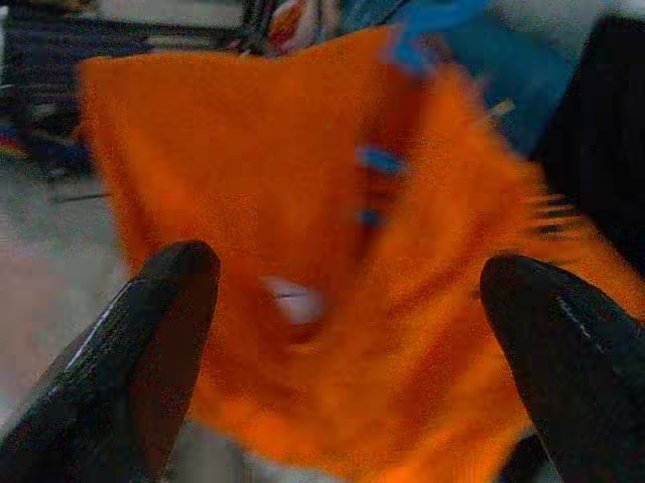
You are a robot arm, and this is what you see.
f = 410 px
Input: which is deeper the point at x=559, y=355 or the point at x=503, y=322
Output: the point at x=503, y=322
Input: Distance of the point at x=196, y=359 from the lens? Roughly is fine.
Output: 86 mm
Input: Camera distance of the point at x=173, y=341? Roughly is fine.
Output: 71 mm
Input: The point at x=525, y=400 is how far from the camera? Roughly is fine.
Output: 82 mm
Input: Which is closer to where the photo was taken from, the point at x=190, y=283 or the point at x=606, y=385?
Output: the point at x=606, y=385
